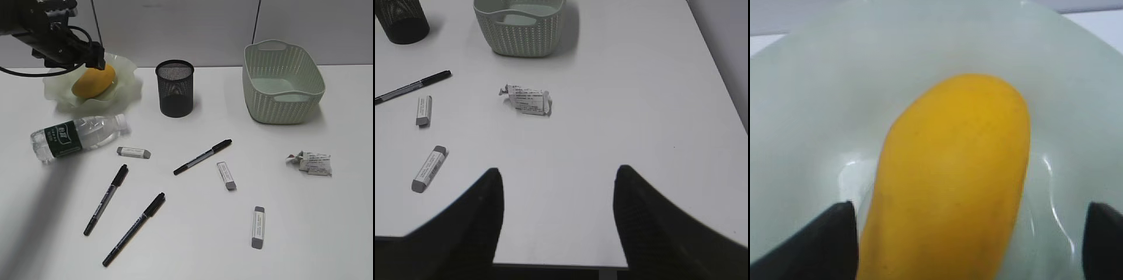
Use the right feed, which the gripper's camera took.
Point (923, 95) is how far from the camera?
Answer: Roughly 18.3 cm.
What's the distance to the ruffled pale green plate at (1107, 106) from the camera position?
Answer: Roughly 17.4 cm.
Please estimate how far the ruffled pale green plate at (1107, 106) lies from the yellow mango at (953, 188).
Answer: Roughly 7.9 cm.
